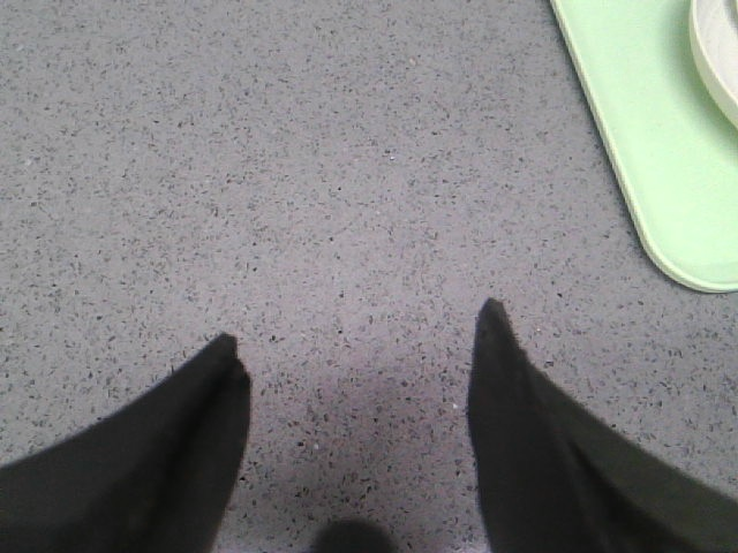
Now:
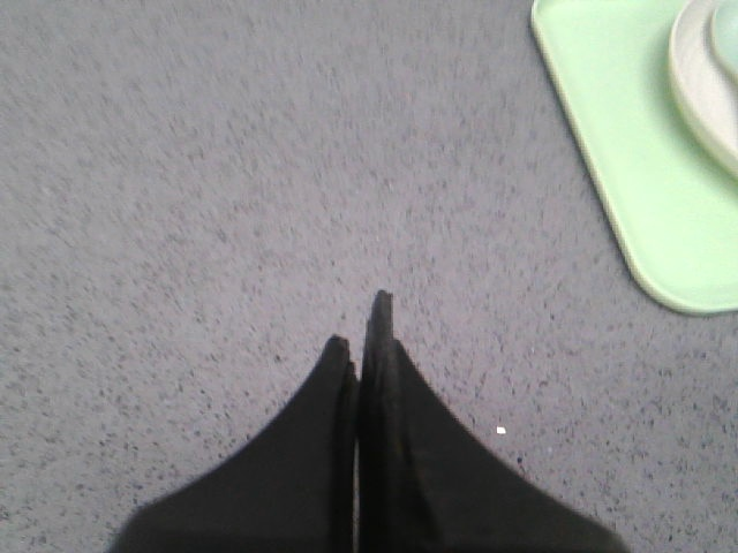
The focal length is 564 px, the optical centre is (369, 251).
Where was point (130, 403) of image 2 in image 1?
[121, 385]
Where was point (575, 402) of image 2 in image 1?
[583, 384]
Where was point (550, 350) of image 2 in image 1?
[557, 330]
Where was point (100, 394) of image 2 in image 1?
[89, 376]
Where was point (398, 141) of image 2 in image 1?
[400, 108]
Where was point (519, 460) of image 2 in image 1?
hidden
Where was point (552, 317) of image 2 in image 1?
[560, 295]
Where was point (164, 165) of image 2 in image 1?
[153, 134]
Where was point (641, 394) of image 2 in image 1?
[650, 375]
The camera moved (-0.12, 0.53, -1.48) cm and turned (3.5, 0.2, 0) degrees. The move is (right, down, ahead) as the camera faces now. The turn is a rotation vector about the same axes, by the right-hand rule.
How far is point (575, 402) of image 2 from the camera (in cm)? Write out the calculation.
In image 1: (583, 384)
Lens distortion: small
With the camera's turn undone = (583, 384) rotated by (-3.5, -0.2, 0) degrees = (584, 421)
Parallax in y = 421 - 402 = 19 px
Pixels from centre = 421 - 251 = 170 px
Depth = (focal length * move down - pixels from centre * move ahead) / parallax = (564 * 0.53 - 170 * (-1.48)) / 19 = (298.92 - (-251.6)) / 19 = 550.52 / 19 = 29.0 cm
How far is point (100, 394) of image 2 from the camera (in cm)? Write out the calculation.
In image 1: (89, 376)
Lens distortion: small
With the camera's turn undone = (89, 376) rotated by (-3.5, -0.2, 0) degrees = (82, 413)
Parallax in y = 413 - 394 = 19 px
Pixels from centre = 413 - 251 = 162 px
Depth = (focal length * move down - pixels from centre * move ahead) / parallax = (564 * 0.53 - 162 * (-1.48)) / 19 = (298.92 - (-239.76)) / 19 = 538.68 / 19 = 28.4 cm
